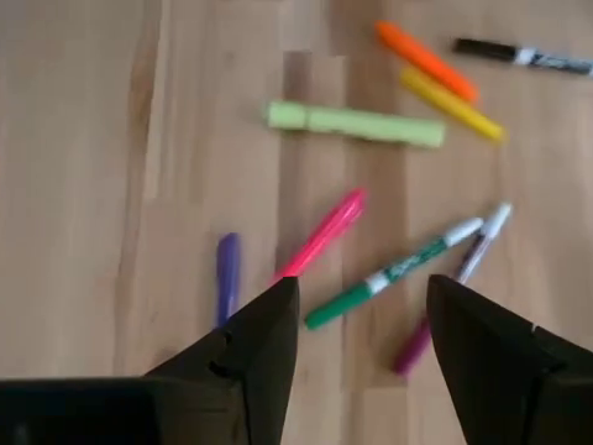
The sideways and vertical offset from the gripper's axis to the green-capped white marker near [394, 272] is 31 mm right and 65 mm down.
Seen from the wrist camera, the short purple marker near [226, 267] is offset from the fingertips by 75 mm left.
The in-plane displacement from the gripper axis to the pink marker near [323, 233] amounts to 15 mm left and 42 mm down.
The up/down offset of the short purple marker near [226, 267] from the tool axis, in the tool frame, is 59 mm down.
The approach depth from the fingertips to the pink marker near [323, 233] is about 145 mm.
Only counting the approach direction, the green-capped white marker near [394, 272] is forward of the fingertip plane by 136 mm.
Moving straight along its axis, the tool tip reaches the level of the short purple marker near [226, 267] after 130 mm.
